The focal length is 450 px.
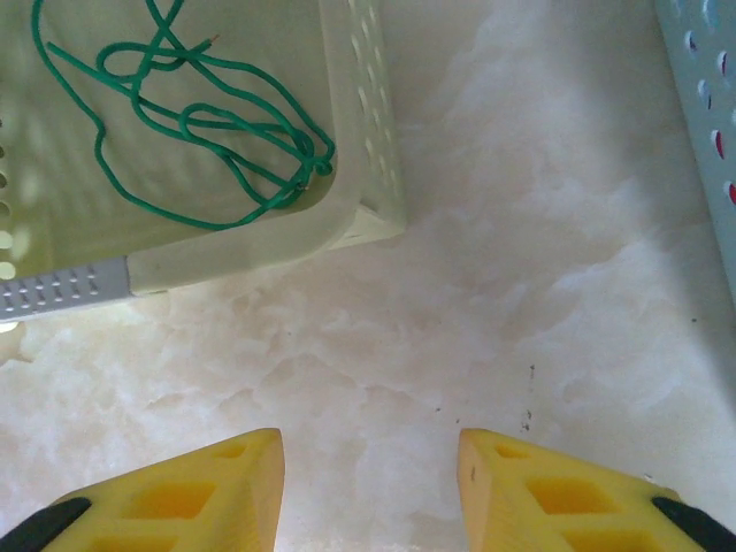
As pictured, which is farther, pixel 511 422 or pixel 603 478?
pixel 511 422

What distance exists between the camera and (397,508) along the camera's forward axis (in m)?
0.173

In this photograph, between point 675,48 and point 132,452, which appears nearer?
point 675,48

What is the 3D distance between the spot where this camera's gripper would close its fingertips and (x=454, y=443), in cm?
8.4

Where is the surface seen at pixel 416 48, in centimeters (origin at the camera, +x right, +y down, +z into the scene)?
(1.9, -9.1, 17.6)

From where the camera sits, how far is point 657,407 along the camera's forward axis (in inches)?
5.77

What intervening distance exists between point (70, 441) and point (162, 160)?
0.489ft

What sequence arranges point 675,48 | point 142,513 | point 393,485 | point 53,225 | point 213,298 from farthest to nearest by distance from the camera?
1. point 53,225
2. point 213,298
3. point 393,485
4. point 675,48
5. point 142,513

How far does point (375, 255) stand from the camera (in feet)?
0.587

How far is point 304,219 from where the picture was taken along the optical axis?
9.8cm

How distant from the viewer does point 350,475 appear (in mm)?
179

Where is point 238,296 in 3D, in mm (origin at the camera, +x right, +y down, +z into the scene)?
(-57, 7, 198)

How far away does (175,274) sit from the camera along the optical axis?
0.108 meters

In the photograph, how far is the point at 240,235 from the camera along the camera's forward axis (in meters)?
0.103

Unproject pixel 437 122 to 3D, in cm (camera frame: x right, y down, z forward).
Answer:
(2.7, -6.1, 17.3)

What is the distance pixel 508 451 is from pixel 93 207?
22.6 cm

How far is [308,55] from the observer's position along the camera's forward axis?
0.187 metres

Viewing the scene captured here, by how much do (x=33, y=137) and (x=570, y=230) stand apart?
10.34 inches

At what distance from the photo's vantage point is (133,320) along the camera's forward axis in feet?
0.709

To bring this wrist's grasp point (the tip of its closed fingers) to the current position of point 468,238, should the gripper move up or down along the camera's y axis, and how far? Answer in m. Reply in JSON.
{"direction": "up", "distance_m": 0.051}

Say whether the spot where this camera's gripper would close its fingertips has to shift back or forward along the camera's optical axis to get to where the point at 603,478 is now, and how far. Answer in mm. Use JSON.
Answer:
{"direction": "back", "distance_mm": 24}

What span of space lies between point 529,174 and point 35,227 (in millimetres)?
238

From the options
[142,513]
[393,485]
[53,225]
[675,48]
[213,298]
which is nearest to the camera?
[142,513]

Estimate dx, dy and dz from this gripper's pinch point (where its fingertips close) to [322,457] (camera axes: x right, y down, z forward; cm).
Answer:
(-1.9, 3.6, 9.0)

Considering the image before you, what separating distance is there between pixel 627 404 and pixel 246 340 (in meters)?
0.148

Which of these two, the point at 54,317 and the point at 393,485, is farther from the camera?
the point at 54,317

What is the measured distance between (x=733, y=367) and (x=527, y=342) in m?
0.062
